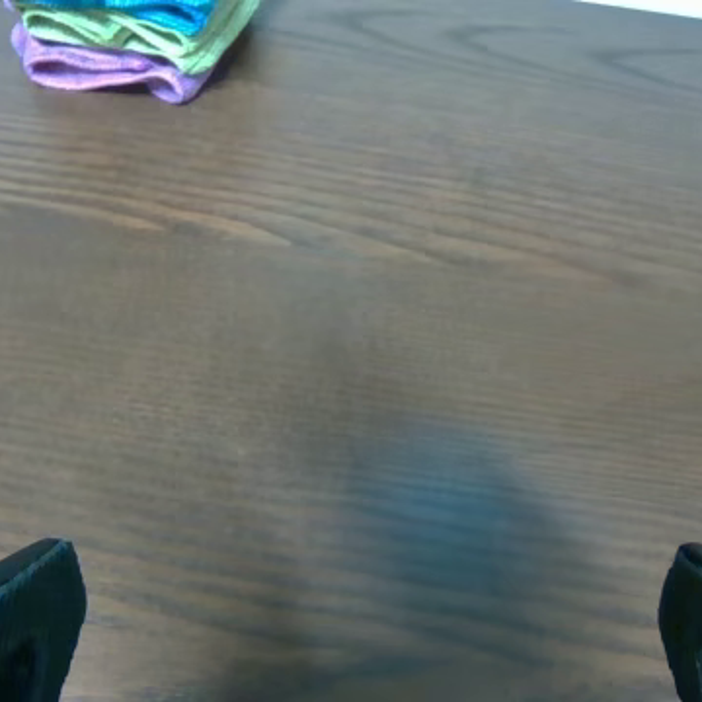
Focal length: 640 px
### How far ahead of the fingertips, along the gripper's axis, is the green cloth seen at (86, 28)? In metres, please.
Approximately 0.312 m

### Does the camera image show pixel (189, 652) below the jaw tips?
Yes

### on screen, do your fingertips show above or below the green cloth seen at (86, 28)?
Below

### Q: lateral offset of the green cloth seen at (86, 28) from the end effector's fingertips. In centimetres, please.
Left: 15.3 cm

